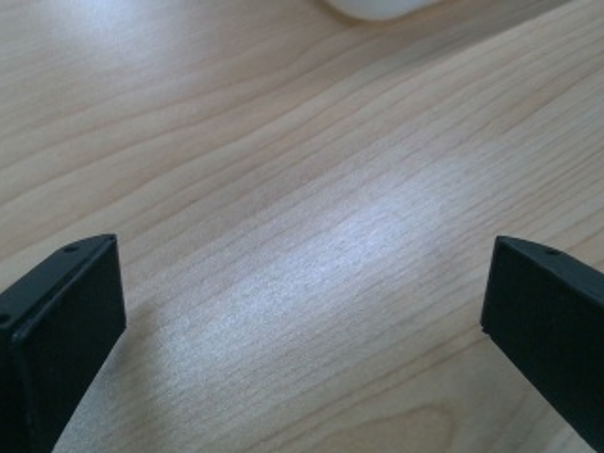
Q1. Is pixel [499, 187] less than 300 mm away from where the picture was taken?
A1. Yes.

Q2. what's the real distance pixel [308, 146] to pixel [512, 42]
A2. 107 mm.

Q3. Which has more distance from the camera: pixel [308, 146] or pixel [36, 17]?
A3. Pixel [36, 17].

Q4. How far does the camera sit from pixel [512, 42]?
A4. 182 mm.

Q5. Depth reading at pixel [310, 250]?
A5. 125 mm.

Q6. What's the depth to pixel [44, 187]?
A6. 130 mm.

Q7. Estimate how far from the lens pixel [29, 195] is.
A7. 128 mm.

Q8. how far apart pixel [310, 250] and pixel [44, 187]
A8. 91 mm.

